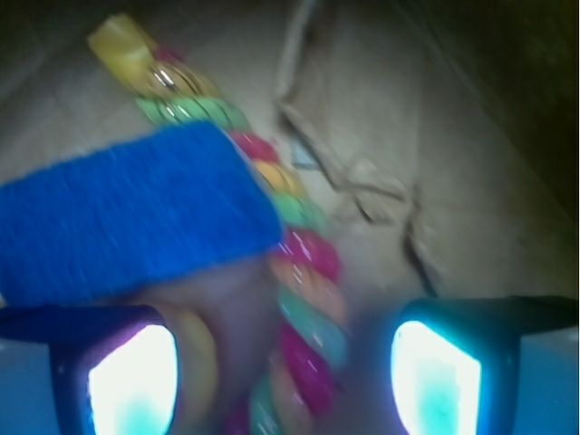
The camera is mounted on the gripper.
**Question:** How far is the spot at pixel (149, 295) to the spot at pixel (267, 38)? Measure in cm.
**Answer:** about 8 centimetres

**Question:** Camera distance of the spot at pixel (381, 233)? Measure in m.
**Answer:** about 0.09 metres

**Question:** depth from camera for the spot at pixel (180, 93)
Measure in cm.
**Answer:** about 7 centimetres

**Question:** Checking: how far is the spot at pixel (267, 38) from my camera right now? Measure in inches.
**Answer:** about 3 inches

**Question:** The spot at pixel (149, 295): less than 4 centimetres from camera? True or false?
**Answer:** false

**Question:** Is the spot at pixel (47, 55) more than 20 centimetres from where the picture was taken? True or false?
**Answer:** false

